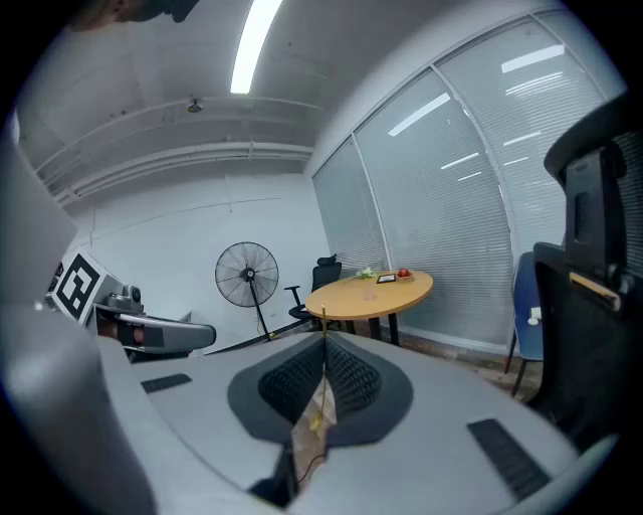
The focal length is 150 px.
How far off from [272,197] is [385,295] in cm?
213.8

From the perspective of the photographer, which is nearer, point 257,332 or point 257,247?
point 257,247

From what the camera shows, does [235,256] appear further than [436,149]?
Yes

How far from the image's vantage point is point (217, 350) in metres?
1.675

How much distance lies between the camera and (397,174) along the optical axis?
3.901 ft

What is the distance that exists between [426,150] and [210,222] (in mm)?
2598

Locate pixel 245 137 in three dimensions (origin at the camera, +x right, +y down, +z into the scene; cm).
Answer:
(-124.0, -188.9, 187.8)

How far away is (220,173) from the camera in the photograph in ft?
6.264

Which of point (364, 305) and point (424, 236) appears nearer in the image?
point (364, 305)

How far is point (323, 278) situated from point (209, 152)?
232.3 cm

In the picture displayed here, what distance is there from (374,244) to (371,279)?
0.469 m

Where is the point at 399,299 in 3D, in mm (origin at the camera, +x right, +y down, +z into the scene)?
(401, 227, 745)

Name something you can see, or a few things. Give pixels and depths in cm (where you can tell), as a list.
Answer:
- spoon (324, 373)
- cup (371, 291): 86.8 cm

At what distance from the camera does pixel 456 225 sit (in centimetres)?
88.7

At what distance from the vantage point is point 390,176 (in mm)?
1252

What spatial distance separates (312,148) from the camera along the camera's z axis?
2.080 metres

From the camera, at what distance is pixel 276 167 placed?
2.298 meters

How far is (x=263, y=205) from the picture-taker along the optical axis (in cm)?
216.0
